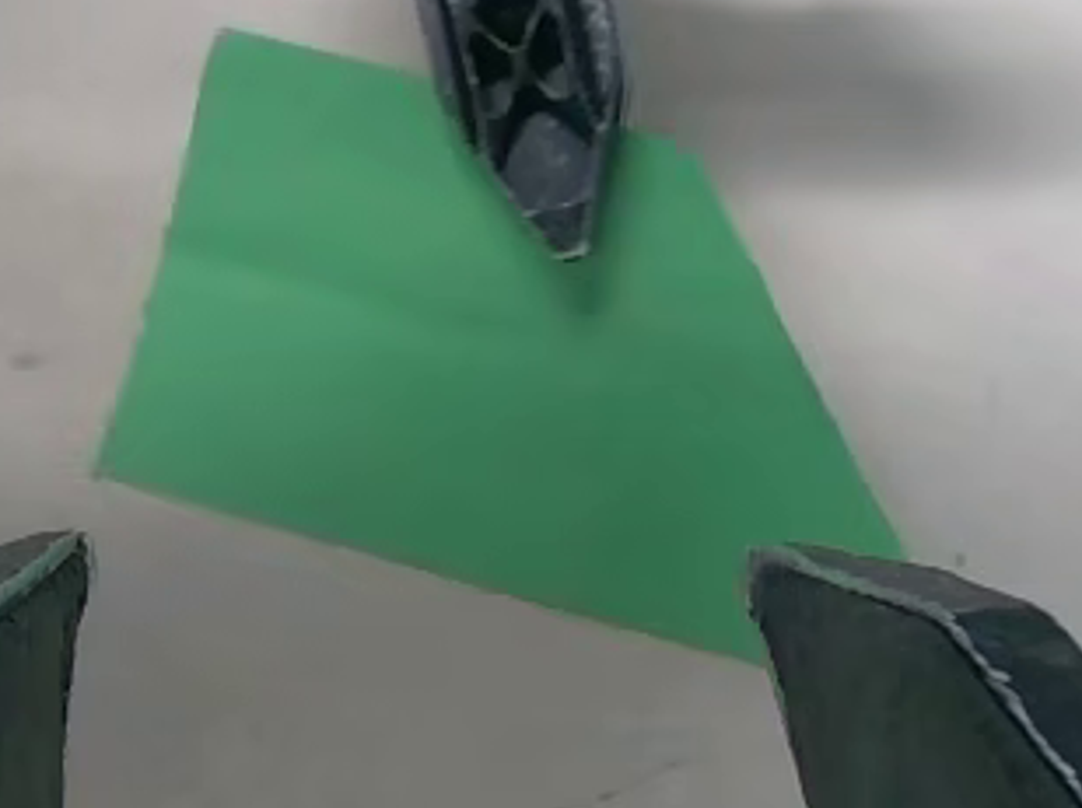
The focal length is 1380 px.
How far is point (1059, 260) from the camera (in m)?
0.252
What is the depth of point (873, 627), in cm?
8.6
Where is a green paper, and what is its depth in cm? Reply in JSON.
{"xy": [376, 372], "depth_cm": 21.7}
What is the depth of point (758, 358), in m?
0.228
